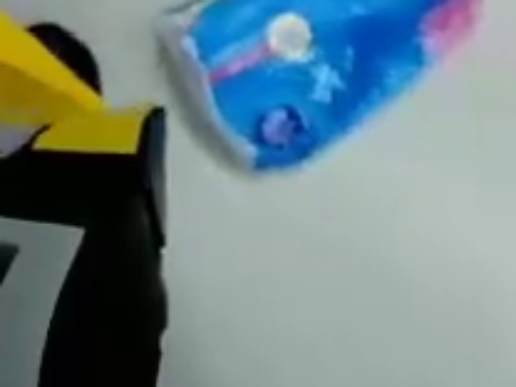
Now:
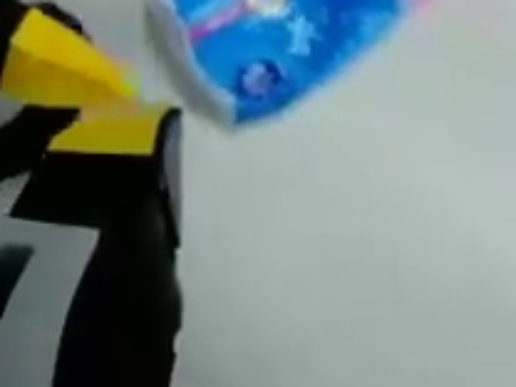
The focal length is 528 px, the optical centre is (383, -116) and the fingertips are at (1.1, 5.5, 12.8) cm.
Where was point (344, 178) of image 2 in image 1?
[365, 232]
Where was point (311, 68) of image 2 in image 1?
[334, 118]
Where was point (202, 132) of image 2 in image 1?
[217, 174]
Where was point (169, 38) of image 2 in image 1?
[188, 81]
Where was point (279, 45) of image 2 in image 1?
[301, 91]
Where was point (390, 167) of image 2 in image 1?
[413, 223]
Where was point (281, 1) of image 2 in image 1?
[305, 45]
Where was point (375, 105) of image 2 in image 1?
[399, 159]
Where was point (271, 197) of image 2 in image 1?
[290, 247]
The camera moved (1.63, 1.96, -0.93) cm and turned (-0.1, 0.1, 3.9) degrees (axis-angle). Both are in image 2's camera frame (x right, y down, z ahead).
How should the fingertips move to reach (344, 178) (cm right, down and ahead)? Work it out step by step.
Same point in image 1: (365, 232)
Lens distortion: too large to triangulate
Depth ≈ 17.9 cm
Right of the camera ≈ -1.5 cm
Down from the camera ≈ 11.3 cm
Offset = (right, down, depth) - fingertips = (-1.5, 11.3, 17.9) - (1.1, 5.5, 12.8) = (-2.6, 5.8, 5.1) cm
Between the fingers? no
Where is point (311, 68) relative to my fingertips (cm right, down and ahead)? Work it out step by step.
Same point in image 1: (334, 118)
Lens distortion: too large to triangulate
Depth ≈ 21.3 cm
Right of the camera ≈ -3.1 cm
Down from the camera ≈ 7.8 cm
Offset = (right, down, depth) - fingertips = (-3.1, 7.8, 21.3) - (1.1, 5.5, 12.8) = (-4.2, 2.3, 8.5) cm
Between the fingers? no
